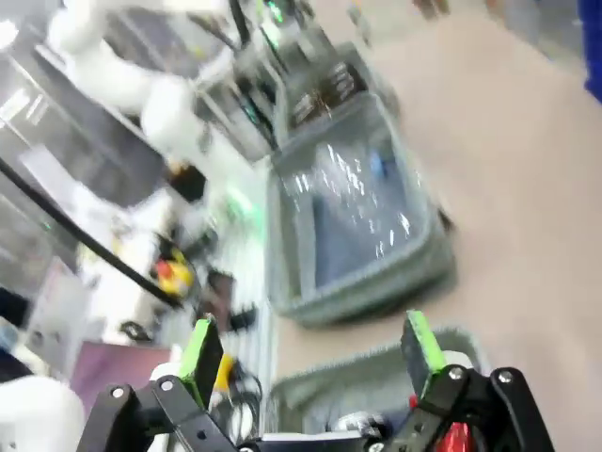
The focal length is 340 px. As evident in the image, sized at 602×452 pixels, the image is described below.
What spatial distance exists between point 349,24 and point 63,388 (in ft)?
7.67

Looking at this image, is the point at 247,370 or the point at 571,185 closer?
the point at 571,185

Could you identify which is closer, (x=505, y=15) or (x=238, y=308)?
(x=238, y=308)

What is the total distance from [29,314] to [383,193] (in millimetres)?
1077

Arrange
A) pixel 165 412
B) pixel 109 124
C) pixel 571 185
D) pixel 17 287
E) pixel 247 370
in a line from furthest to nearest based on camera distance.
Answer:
pixel 109 124, pixel 17 287, pixel 247 370, pixel 571 185, pixel 165 412

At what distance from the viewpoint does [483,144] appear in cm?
45.8

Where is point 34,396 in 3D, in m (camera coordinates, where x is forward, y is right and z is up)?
(0.275, -0.312, -0.189)

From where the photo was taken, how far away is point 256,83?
7.328 feet

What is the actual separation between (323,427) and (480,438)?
297 mm

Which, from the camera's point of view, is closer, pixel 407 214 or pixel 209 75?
pixel 407 214

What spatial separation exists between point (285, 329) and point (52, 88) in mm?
3633

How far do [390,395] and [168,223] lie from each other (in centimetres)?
98.0

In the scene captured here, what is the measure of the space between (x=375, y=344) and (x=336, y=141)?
33.0cm

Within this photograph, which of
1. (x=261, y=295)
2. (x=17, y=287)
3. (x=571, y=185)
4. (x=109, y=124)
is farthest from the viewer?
(x=109, y=124)

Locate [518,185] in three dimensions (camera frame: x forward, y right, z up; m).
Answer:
(0.387, 0.287, 0.065)

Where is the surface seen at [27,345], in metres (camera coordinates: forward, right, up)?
(0.753, -0.831, -0.335)

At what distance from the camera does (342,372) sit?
0.32m

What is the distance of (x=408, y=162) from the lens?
376 mm

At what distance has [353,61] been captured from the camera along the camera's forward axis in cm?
73.7

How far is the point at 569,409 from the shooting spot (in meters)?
0.21

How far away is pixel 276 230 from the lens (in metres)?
0.50

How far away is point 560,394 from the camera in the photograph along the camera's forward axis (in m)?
0.23

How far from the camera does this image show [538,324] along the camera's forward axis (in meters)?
0.28
